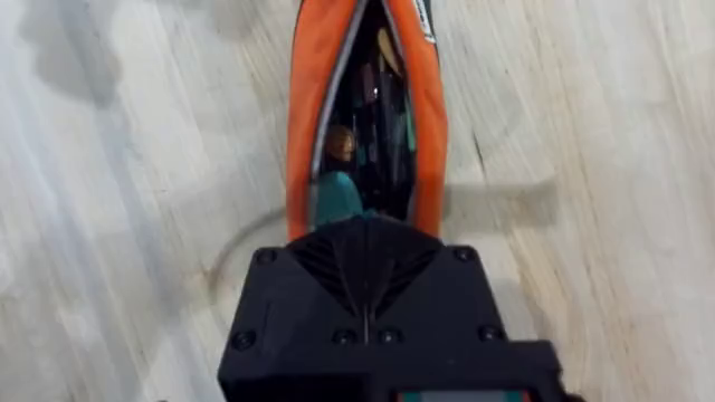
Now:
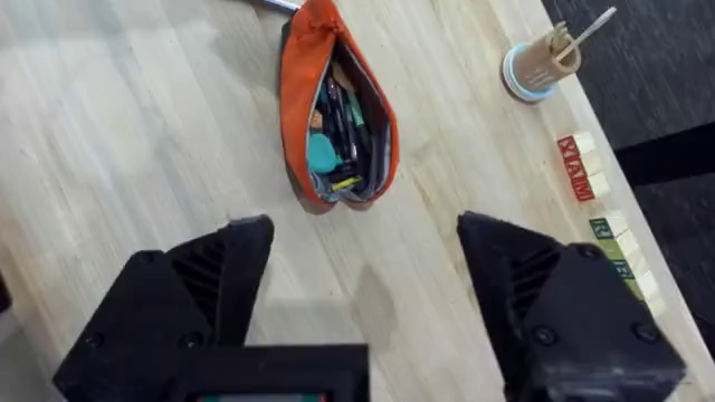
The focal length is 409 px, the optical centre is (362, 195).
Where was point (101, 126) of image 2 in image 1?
[43, 119]
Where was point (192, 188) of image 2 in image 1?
[156, 218]
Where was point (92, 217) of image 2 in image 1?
[30, 244]
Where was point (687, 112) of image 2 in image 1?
out of view
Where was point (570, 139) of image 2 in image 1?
out of view
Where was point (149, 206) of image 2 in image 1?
[98, 237]
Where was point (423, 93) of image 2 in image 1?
[563, 84]
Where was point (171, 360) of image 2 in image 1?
on the gripper
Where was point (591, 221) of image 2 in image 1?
out of view
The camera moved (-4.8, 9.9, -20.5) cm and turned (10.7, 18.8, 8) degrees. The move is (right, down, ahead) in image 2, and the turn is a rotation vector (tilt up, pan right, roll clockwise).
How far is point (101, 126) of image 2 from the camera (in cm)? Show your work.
Match in image 1: (43, 119)
Lens distortion: small
With the camera's turn undone = (43, 119) rotated by (-10.7, -18.8, -8) degrees = (-262, 257)
Disparity in x = -262 - 101 = -363 px
Pixels from centre = -262 - 362 = -624 px
Depth = (focal length × move right - pixels from centre × move ahead) / disparity = (409 × (-4.8) - (-624) × (-20.5)) / (-363) = (-1963.2 - 12792) / (-363) = -14755.2 / (-363) = 40.6 cm
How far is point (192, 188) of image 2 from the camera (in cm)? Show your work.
Match in image 1: (156, 218)
Lens distortion: small
With the camera's turn undone = (156, 218) rotated by (-10.7, -18.8, -8) degrees = (-56, 365)
Disparity in x = -56 - 192 = -248 px
Pixels from centre = -56 - 362 = -418 px
Depth = (focal length × move right - pixels from centre × move ahead) / disparity = (409 × (-4.8) - (-418) × (-20.5)) / (-248) = (-1963.2 - 8569) / (-248) = -10532.2 / (-248) = 42.5 cm
